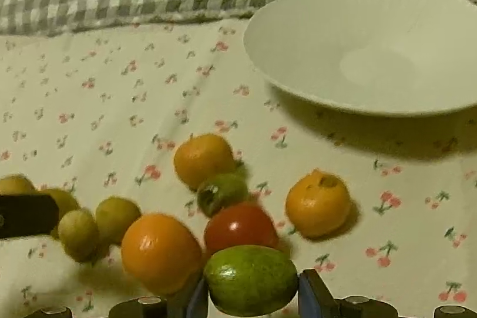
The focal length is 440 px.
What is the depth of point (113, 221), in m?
0.240
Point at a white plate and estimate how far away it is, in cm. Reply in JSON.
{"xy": [395, 49], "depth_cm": 35.5}
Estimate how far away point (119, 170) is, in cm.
29.4
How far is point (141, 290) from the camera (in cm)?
22.4
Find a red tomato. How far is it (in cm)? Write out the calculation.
Location: (239, 224)
Opposite edges: (205, 230), (273, 224)
Apparent span = sqrt((273 - 205)^2 + (230 - 224)^2) = 68 px
Real span ≈ 3.4 cm
Distance = focal length * real span / apparent span = 440 * 3.4 / 68 = 22.0 cm
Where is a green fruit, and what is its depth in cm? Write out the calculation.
Location: (252, 280)
Opposite edges: (246, 245), (256, 315)
Apparent span = sqrt((256 - 246)^2 + (315 - 245)^2) = 71 px
Real span ≈ 2.3 cm
Distance = focal length * real span / apparent span = 440 * 2.3 / 71 = 14.3 cm
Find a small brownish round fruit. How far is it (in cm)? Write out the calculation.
Location: (206, 155)
Opposite edges: (176, 172), (229, 145)
Apparent span = sqrt((229 - 176)^2 + (172 - 145)^2) = 59 px
Real span ≈ 3.6 cm
Distance = focal length * real span / apparent span = 440 * 3.6 / 59 = 26.8 cm
